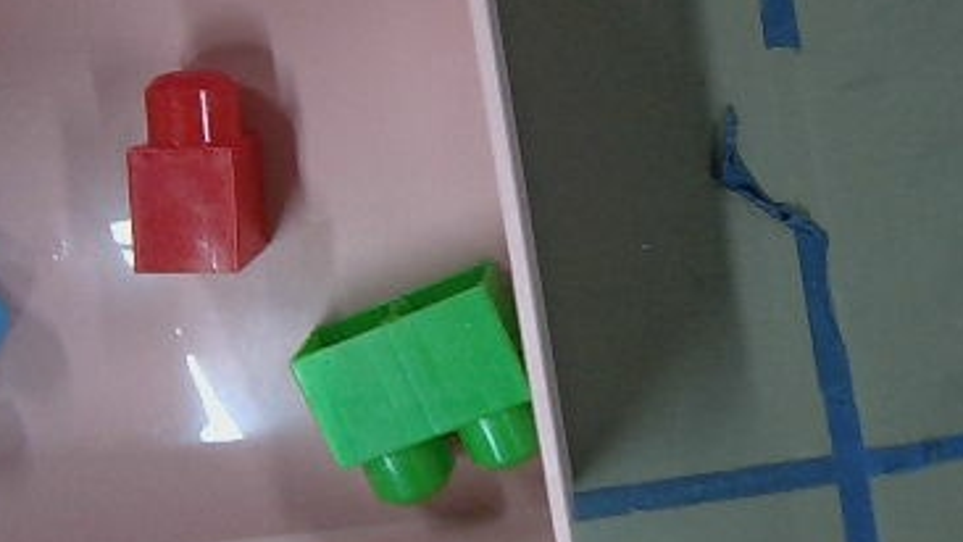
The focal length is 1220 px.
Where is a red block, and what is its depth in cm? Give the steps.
Pixel: (196, 172)
Opposite edges: (198, 72), (198, 272)
Span in the image = 272 - 72 = 200 px
Actual span ≈ 5.9 cm
Distance = focal length * actual span / span in the image = 1220 * 5.9 / 200 = 36.0 cm
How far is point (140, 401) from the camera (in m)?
0.42
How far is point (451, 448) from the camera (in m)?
0.38
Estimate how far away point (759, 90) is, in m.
0.39
